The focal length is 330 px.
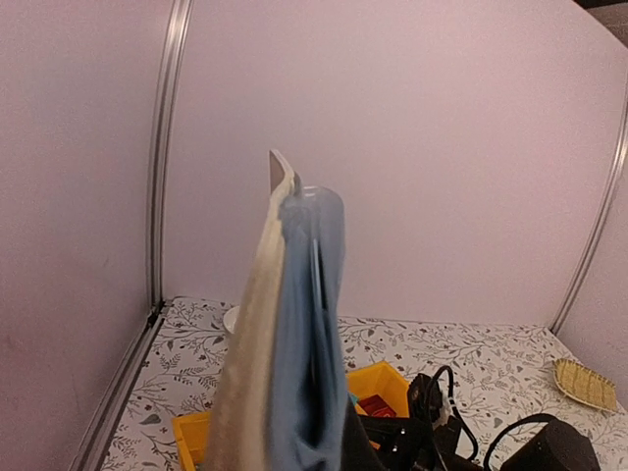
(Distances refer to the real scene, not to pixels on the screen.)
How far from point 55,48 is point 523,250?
3.366 ft

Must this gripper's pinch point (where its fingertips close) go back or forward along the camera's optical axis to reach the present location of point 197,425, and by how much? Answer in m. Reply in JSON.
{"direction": "back", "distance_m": 0.019}

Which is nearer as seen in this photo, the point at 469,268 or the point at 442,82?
the point at 442,82

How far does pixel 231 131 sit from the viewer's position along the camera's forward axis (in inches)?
24.49

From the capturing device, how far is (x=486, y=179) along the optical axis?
69.9 centimetres

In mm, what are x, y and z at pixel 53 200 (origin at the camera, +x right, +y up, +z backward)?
(-298, 35, -307)

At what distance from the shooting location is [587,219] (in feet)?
2.519

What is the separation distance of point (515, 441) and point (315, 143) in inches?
27.45

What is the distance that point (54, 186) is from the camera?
0.998 feet

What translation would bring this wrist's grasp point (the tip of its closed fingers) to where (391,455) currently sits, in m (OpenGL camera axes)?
(0.065, -0.131, -0.131)

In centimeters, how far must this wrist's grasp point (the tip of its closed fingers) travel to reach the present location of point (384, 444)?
21.8

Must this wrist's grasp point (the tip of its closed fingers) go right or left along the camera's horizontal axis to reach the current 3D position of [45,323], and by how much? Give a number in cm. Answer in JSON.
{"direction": "left", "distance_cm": 31.8}

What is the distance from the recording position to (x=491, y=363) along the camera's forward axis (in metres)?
0.678

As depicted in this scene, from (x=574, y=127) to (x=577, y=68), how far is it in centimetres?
16.2

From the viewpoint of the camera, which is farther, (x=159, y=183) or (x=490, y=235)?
(x=490, y=235)

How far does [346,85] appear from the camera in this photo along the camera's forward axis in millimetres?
609

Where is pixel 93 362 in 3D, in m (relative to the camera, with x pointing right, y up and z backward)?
(-0.347, -0.211, -0.429)

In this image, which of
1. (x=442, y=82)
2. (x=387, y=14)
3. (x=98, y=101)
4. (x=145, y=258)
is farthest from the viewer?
(x=145, y=258)

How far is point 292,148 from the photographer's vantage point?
645mm

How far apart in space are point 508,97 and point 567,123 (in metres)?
0.218

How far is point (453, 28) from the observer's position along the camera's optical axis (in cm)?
57.6

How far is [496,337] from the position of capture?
78.9 cm

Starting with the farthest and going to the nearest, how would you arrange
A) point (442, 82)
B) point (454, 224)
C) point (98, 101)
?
point (454, 224) → point (442, 82) → point (98, 101)

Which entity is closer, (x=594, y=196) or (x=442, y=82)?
(x=442, y=82)

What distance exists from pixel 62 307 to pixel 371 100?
0.634 m

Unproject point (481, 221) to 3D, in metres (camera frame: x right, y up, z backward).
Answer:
(0.411, 0.023, -0.736)

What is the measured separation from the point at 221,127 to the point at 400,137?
0.362m
